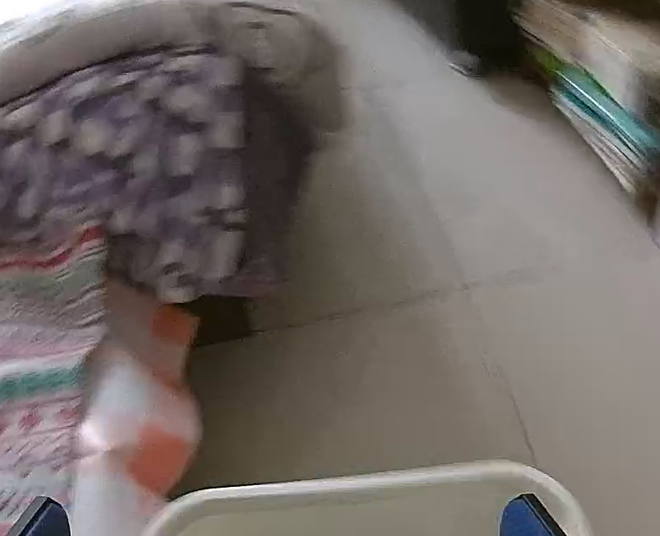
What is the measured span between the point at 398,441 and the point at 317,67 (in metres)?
0.406

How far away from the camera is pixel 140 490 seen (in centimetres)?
27.6

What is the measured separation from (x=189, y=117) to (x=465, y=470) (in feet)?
1.155

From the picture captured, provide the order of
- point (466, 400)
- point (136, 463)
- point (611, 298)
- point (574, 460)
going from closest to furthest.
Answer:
1. point (136, 463)
2. point (574, 460)
3. point (466, 400)
4. point (611, 298)

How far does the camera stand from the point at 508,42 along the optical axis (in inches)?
40.07

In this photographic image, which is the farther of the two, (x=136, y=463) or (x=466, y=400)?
(x=466, y=400)

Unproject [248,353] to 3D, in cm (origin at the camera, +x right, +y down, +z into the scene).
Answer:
(-10.0, 10.5, 64.7)

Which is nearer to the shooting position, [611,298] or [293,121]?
[293,121]

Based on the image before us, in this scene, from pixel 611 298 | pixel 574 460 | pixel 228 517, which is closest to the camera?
pixel 228 517

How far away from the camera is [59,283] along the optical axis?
0.402 m

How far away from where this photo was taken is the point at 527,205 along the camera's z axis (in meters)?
0.782

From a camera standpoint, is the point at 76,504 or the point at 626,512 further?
the point at 626,512

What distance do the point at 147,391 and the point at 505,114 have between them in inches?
34.27

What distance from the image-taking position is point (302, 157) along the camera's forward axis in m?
0.537

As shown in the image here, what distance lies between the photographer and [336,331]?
0.653 meters

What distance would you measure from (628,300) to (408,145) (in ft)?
1.523

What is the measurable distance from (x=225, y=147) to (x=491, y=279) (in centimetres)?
39.8

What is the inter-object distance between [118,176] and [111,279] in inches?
3.53

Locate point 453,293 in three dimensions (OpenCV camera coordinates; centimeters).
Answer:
(15.9, 2.9, 67.7)

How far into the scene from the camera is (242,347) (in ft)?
2.150

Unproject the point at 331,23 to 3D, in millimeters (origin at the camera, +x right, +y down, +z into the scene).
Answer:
(15, -709, 1426)

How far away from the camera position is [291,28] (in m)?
0.519

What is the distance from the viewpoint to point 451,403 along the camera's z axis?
565mm
